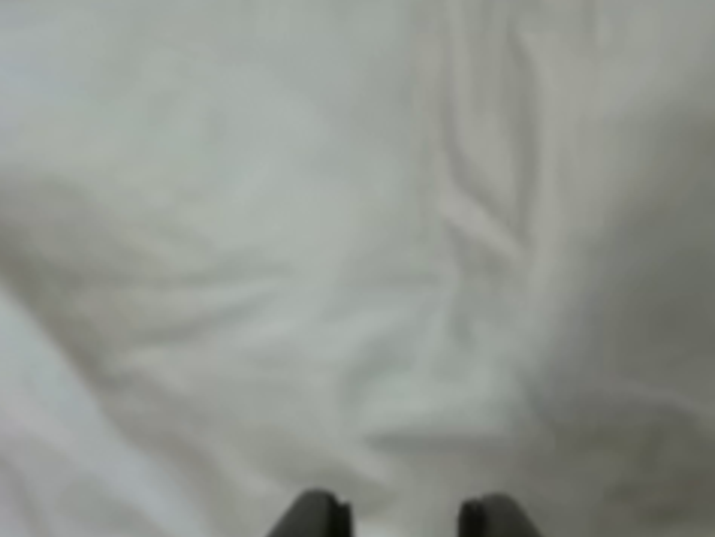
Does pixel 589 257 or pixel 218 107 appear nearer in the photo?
pixel 589 257

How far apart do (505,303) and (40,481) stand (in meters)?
0.17

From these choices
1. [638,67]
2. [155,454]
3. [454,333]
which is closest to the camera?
[638,67]

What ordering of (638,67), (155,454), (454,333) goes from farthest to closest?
(155,454)
(454,333)
(638,67)

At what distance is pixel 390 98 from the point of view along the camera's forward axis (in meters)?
0.31

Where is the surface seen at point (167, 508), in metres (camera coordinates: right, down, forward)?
(-0.063, 0.080, 0.338)

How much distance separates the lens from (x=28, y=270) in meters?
0.34

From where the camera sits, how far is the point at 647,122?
0.29 meters

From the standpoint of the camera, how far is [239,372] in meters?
0.33

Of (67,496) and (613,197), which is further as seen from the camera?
(67,496)

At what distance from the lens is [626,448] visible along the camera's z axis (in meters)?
0.30

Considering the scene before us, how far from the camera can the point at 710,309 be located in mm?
289

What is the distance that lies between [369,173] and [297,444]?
3.59 inches

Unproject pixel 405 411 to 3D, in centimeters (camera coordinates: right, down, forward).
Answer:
(1.6, 4.5, 31.5)

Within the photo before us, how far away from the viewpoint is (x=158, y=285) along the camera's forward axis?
0.33 meters

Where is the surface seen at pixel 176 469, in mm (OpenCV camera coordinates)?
(-60, 66, 336)

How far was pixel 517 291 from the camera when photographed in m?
0.30

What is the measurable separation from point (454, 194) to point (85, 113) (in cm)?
12.9

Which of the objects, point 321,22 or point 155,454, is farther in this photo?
point 155,454

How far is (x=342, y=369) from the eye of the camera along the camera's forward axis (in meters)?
0.32

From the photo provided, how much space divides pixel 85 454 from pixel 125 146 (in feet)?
0.35

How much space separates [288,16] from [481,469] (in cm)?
15.7

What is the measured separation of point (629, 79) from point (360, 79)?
0.274 ft
